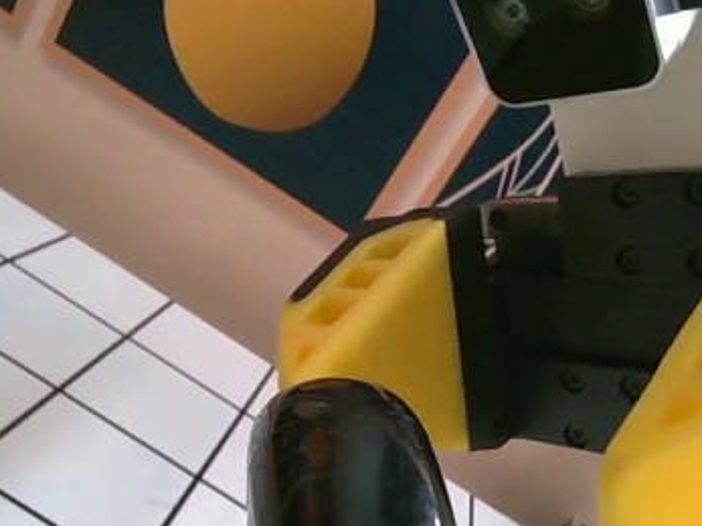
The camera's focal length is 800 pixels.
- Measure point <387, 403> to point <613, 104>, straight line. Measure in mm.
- approximately 110 mm
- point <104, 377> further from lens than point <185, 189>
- no
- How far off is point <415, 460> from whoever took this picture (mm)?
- approximately 78 mm
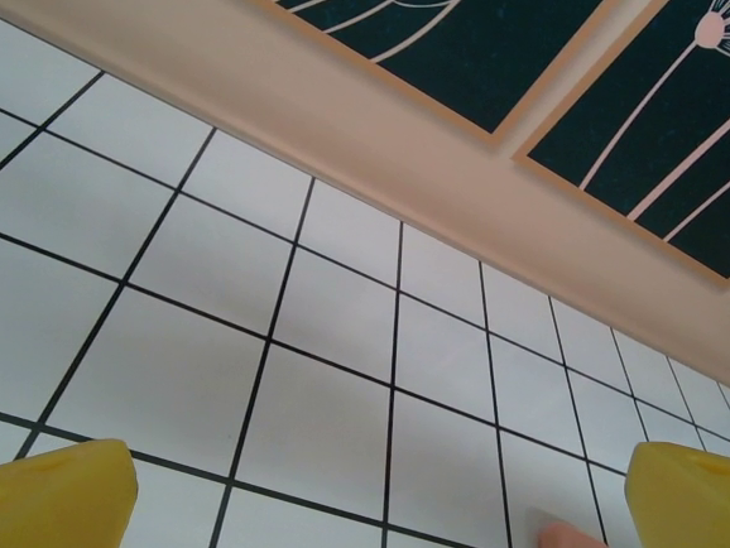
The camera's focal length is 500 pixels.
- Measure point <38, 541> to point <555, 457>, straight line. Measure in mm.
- approximately 420 mm
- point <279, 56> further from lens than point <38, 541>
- yes
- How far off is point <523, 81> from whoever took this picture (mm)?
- approximately 442 mm
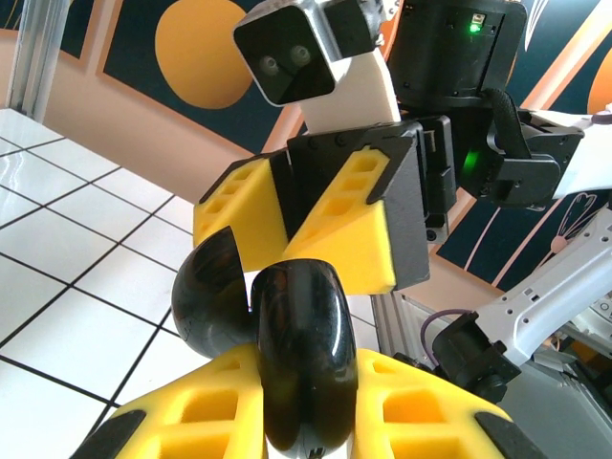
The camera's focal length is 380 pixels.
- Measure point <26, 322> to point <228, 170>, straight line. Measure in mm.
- approximately 276 mm
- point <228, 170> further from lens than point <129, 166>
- no
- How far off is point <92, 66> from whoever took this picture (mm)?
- approximately 654 mm
